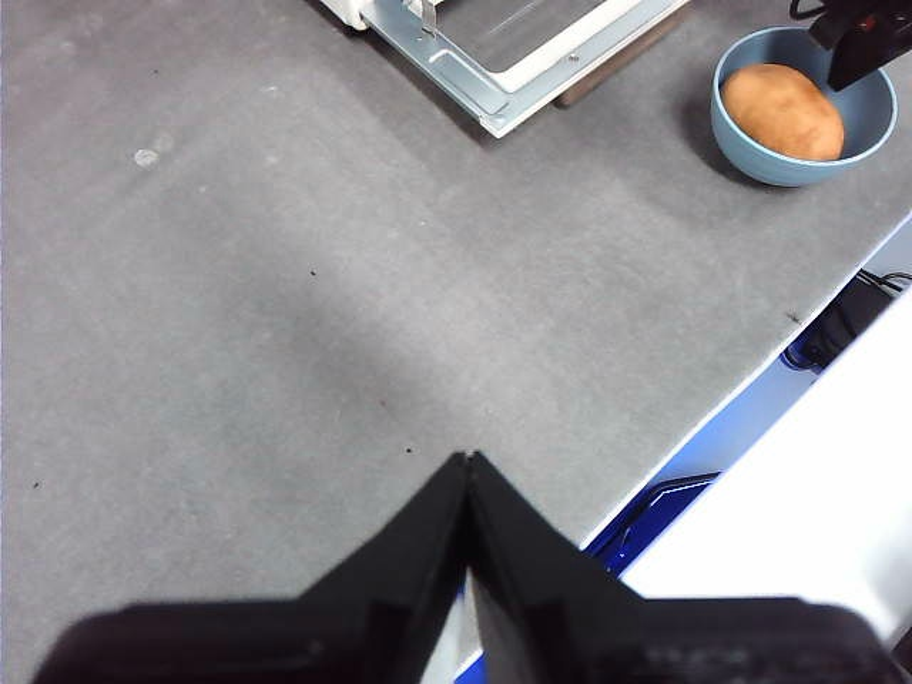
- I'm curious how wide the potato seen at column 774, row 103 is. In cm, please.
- 5.4 cm
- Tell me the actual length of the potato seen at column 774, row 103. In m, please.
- 0.088 m
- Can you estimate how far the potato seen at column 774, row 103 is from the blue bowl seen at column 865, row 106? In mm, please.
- 78 mm
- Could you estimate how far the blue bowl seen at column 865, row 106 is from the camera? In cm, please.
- 45.4 cm
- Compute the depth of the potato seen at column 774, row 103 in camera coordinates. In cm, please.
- 43.2 cm
